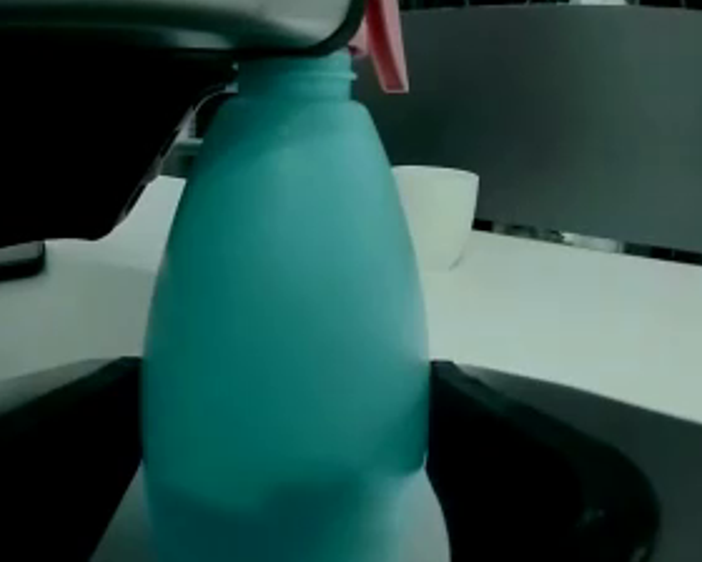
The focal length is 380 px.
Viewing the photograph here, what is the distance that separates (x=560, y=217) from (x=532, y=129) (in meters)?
0.096

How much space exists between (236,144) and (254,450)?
0.190 ft

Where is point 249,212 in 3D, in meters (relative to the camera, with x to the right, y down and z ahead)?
(-0.017, -0.012, 0.063)

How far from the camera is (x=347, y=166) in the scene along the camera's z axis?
0.067 meters

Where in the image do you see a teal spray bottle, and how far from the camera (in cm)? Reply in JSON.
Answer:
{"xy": [287, 339], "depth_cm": 6.7}

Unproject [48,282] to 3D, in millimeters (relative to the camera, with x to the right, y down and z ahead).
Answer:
(-230, 13, 243)

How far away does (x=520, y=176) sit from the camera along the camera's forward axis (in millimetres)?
388

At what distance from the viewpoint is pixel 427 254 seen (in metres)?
0.321

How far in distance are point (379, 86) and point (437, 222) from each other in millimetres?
215

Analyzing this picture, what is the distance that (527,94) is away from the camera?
0.350 metres

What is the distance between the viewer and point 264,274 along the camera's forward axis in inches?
2.53

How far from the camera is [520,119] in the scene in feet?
1.193

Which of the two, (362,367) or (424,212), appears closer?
(362,367)

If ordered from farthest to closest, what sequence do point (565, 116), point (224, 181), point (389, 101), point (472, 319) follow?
point (389, 101) → point (565, 116) → point (472, 319) → point (224, 181)

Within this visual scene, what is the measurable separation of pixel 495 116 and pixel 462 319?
9.39 inches

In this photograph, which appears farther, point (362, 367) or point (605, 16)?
point (605, 16)

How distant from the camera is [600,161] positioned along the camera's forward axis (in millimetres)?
347

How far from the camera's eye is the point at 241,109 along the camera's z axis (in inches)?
2.50
